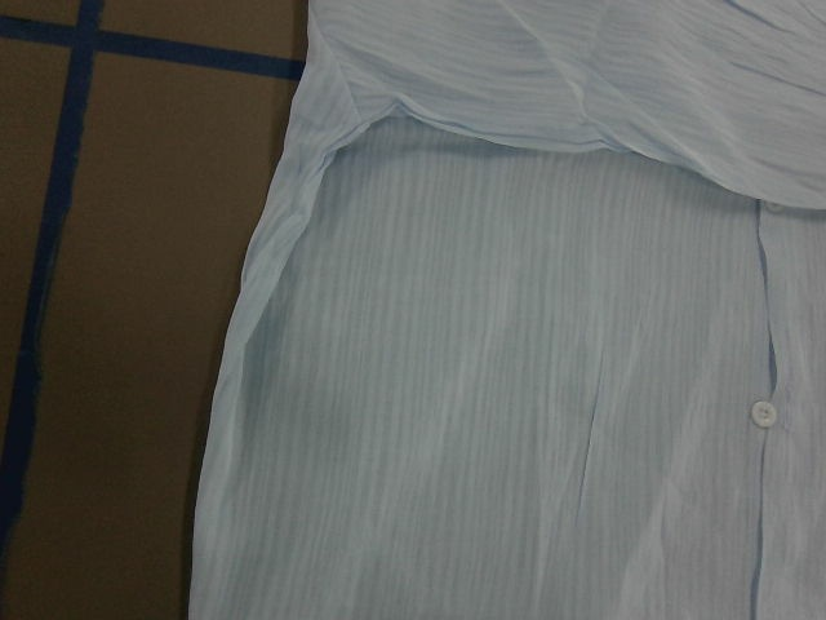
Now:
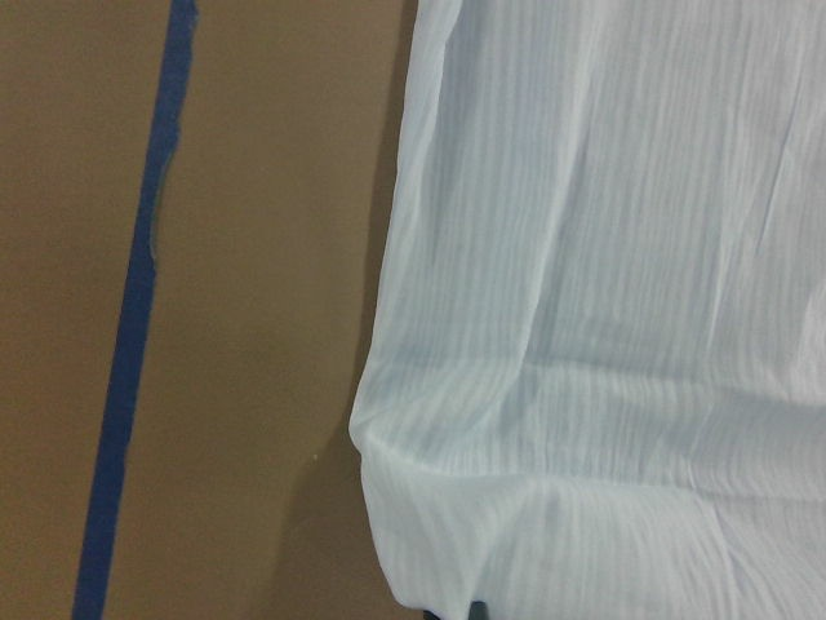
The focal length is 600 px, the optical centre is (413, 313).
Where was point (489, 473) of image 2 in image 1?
out of view
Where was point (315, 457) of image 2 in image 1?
out of view
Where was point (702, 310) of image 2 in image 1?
[529, 587]
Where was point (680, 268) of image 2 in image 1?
[506, 550]
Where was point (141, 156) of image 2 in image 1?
out of view
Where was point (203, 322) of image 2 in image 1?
out of view
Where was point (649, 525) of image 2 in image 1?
out of view
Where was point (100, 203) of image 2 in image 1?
out of view
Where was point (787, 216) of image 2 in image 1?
[601, 487]
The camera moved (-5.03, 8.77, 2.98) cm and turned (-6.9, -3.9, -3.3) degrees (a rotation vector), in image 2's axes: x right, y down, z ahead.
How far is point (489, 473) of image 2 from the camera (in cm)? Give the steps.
Same point in image 1: out of view, so can't triangulate
Depth by eye ≈ 21.7 cm
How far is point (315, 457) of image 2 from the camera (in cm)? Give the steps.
Same point in image 1: out of view, so can't triangulate
Depth by eye ≈ 21.0 cm
